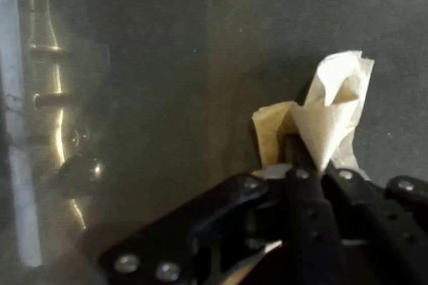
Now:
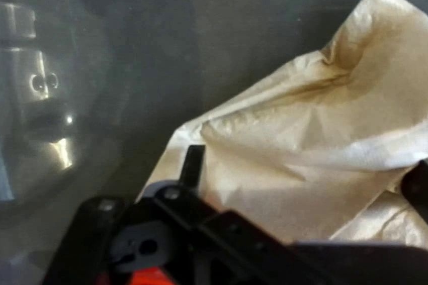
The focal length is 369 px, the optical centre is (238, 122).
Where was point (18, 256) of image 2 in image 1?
out of view
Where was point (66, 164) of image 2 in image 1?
hidden
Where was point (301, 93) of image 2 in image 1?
hidden
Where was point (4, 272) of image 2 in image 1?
out of view
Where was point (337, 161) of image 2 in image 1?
out of view
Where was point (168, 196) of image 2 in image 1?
on the gripper
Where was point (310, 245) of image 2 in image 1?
on the gripper
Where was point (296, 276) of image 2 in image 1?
on the gripper
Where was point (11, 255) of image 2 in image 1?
out of view
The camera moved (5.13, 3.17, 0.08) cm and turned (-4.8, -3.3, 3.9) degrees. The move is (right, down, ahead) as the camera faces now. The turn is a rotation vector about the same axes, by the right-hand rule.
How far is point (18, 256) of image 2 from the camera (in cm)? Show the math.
Match in image 1: out of view, so can't triangulate
Depth by eye ≈ 23.9 cm
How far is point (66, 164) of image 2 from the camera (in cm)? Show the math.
Match in image 1: hidden, so can't triangulate
Depth by eye ≈ 21.2 cm
